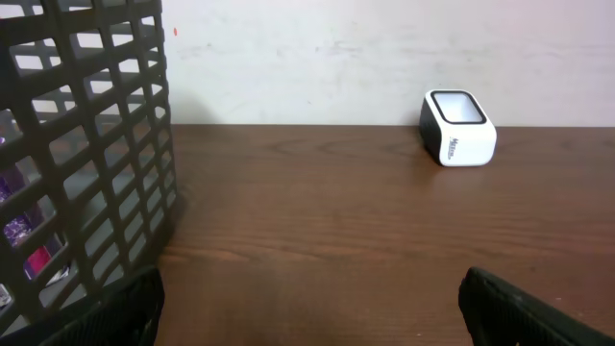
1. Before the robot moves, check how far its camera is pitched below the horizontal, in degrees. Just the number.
32
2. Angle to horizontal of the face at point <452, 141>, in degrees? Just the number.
84
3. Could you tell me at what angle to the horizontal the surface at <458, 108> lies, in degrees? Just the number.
27
